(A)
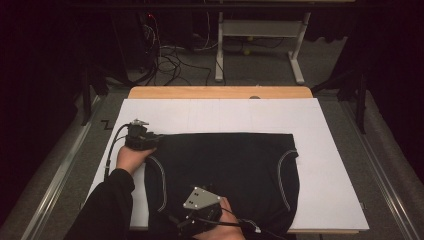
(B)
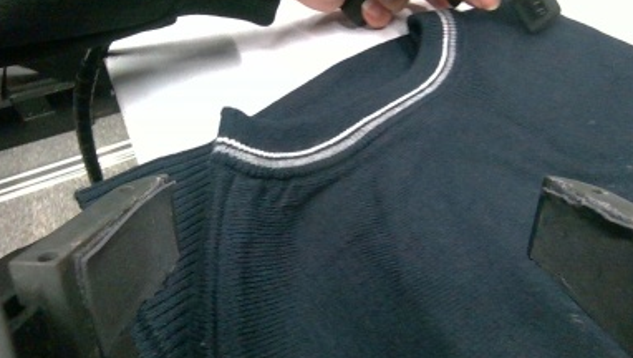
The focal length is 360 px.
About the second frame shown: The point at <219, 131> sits 5.5 inches from the camera.
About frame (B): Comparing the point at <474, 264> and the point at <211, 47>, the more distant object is the point at <211, 47>.
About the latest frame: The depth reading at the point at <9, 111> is 46.8 inches.
